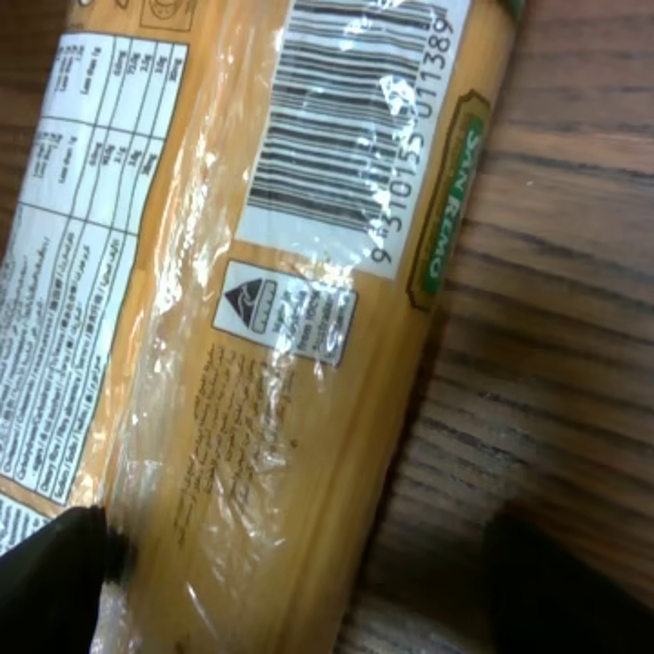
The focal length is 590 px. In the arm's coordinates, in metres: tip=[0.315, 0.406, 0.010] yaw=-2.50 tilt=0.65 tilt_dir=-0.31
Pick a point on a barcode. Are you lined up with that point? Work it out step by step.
Barcode: pixel (369, 48)
Spot straight below the gripper: (297, 541)
Error right in the picture ≈ 0.015 m
Error up in the picture ≈ 0.075 m
Picture right, in the arm's axes = (cos(yaw), sin(yaw)) = (cos(-2.50), sin(-2.50)) = (-0.801, -0.598)
Picture up, in the arm's axes = (-sin(yaw), cos(yaw)) = (0.598, -0.801)
Move = error right * picture right + error up * picture up = 0.015 * (-0.801, -0.598) + 0.075 * (0.598, -0.801) = (0.033, -0.069) m
New position = tip + move = (0.315, 0.406) + (0.033, -0.069) = (0.348, 0.337) m
Distance to move = sqrt(0.033^2 + (-0.069)^2) = 0.076 m
Lined up (within 0.02 m)? 0.076 >= 0.02, so no
